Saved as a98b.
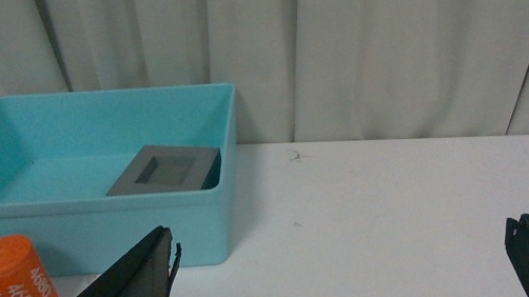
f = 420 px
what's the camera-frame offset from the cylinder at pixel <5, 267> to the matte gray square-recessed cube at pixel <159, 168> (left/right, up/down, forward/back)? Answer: right by 0.08 m, up by 0.07 m and forward by 0.13 m
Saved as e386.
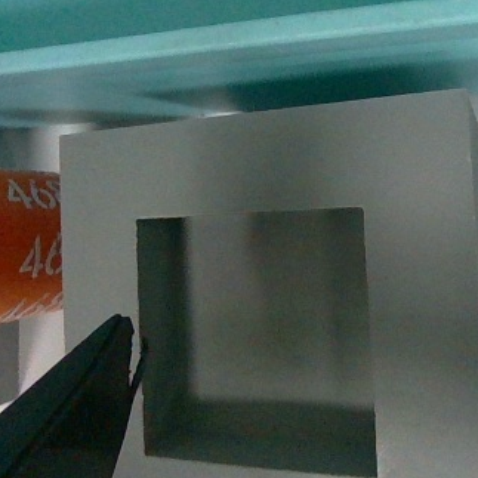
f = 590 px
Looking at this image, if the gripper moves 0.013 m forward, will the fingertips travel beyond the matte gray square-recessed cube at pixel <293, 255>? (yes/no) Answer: no
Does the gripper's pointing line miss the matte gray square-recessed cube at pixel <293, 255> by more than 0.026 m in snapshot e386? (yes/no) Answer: no
